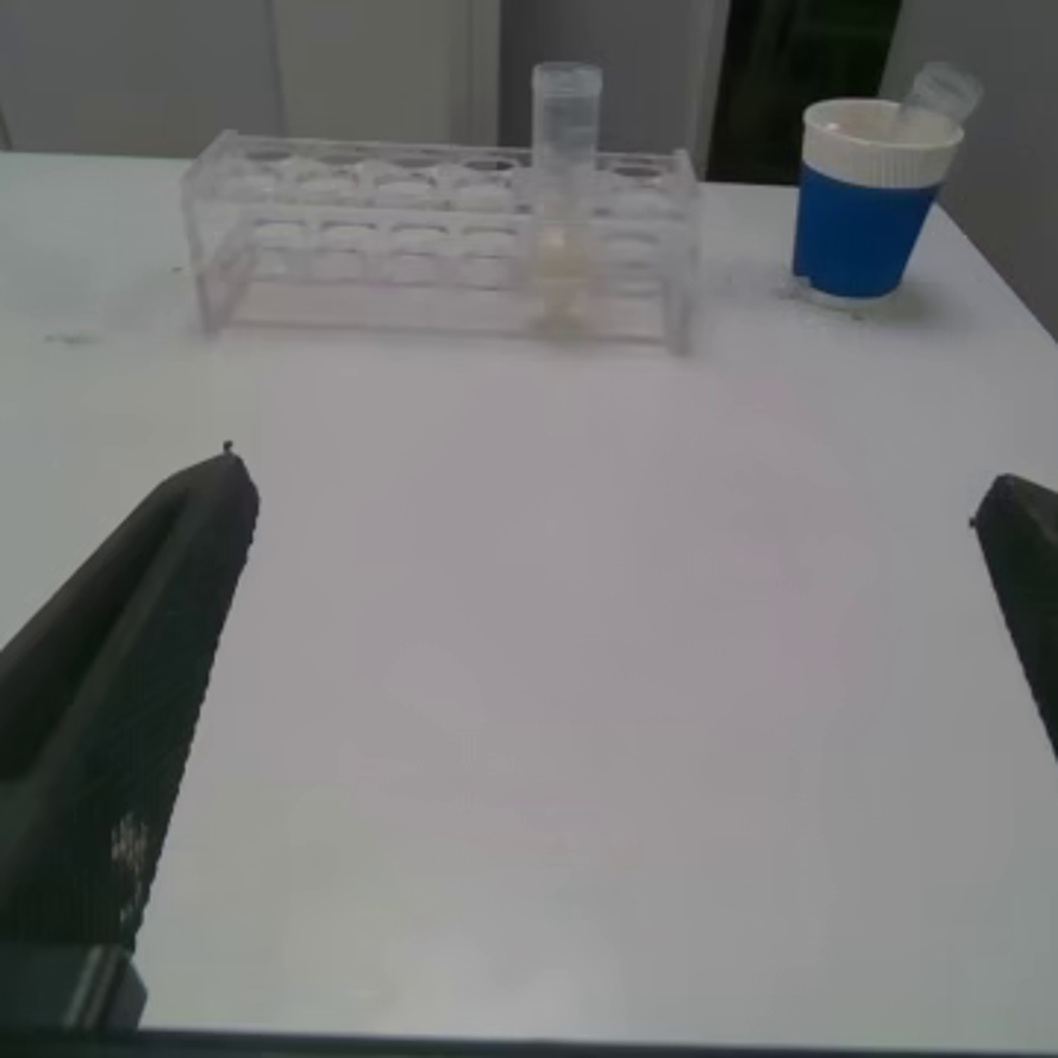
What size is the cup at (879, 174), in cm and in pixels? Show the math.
Actual size ≈ 10.4 cm
Endpoints: (868, 301), (886, 102)
Apparent size = √((886 − 868)² + (301 − 102)²) = 200 px
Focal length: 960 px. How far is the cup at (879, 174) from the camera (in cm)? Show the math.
Distance from the camera = focal length × actual size / apparent size = 960 × 10.4 / 200 = 49.9 cm
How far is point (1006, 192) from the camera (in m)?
1.479
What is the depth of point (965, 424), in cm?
42.5
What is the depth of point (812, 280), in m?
0.513
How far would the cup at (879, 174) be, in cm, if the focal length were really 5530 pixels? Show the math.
Distance from the camera = focal length × actual size / apparent size = 5530 × 10.4 / 200 = 287.6 cm
